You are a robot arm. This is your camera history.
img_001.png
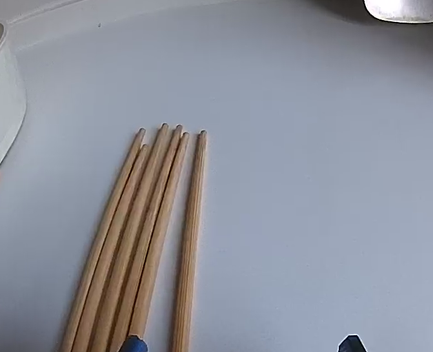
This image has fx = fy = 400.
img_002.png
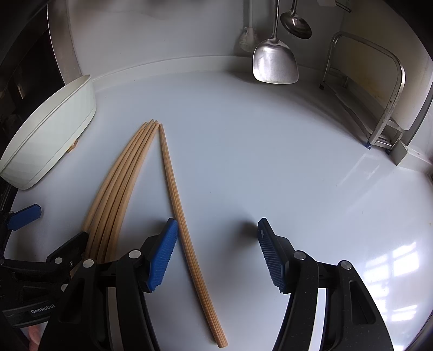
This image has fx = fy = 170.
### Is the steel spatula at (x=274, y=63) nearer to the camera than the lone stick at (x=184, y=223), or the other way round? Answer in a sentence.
The lone stick is closer.

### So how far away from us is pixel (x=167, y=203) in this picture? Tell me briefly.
Approximately 139 mm.

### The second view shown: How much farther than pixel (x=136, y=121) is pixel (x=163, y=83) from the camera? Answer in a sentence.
Depth difference is 81 mm.

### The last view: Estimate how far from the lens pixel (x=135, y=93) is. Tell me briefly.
Looks like 280 mm.

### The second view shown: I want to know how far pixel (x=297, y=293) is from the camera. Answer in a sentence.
That's 51 mm.

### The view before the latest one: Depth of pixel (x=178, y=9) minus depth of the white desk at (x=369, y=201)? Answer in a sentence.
Depth difference is 224 mm.

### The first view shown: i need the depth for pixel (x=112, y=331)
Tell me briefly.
Roughly 174 mm.

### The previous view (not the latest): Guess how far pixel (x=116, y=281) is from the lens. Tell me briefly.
191 mm or so.

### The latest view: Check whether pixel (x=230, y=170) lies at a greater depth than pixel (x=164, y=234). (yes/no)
yes

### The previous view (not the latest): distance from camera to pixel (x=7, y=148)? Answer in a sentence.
Pixel (x=7, y=148) sits about 289 mm away.

